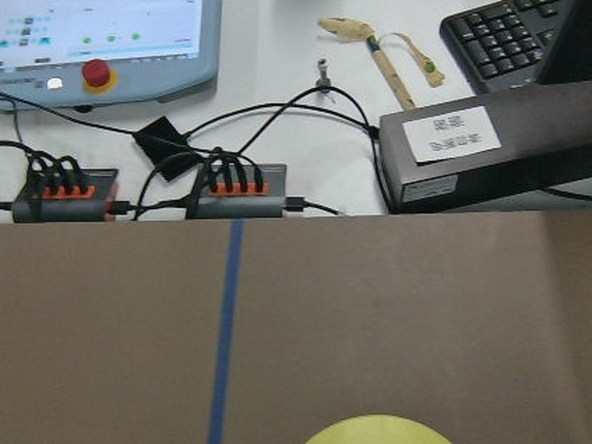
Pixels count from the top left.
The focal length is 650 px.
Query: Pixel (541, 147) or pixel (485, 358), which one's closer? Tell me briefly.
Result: Closer: pixel (485, 358)
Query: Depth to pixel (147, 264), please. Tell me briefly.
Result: About 51.9 centimetres from the camera.
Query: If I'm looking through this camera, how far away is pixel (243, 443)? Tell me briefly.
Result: Depth: 44.5 centimetres.
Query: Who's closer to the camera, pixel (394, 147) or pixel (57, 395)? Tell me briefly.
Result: That's pixel (57, 395).
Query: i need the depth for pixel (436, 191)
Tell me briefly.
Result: About 60.0 centimetres from the camera.
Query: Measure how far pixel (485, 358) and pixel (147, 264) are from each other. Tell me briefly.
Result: Roughly 26.9 centimetres.
